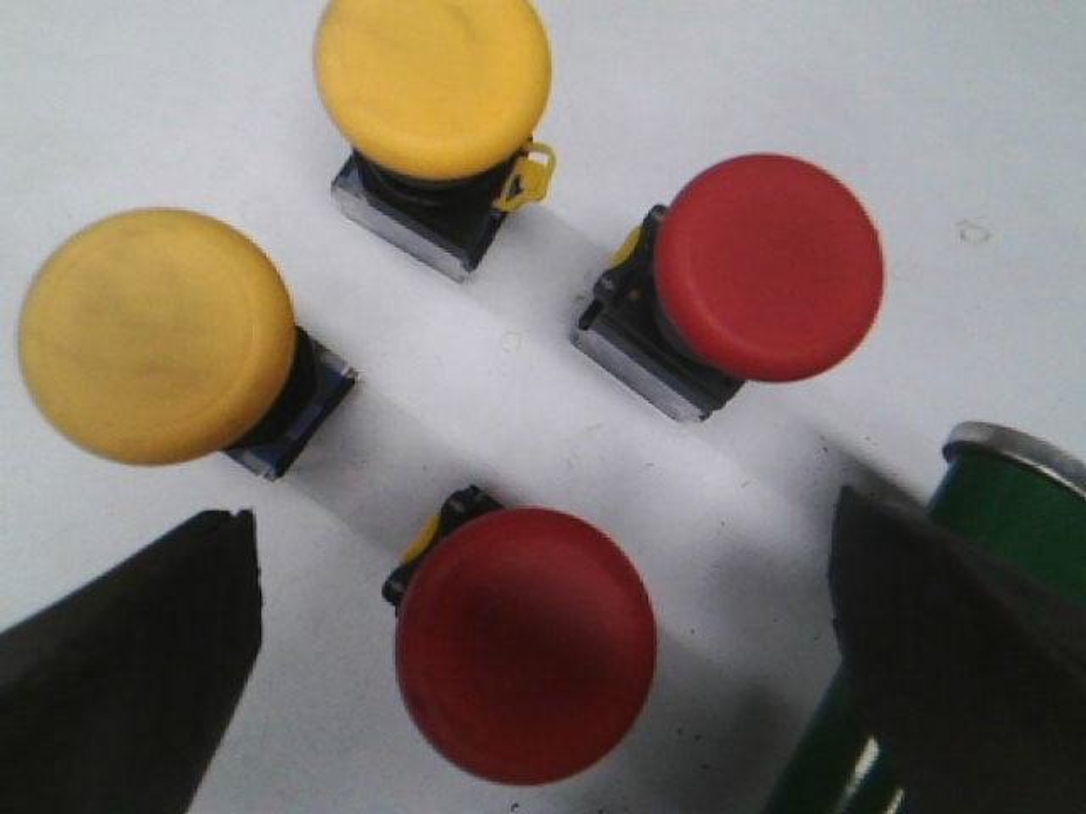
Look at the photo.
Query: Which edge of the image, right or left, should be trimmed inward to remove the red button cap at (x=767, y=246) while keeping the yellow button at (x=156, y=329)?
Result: right
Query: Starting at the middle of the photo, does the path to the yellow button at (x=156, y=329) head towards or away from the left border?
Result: towards
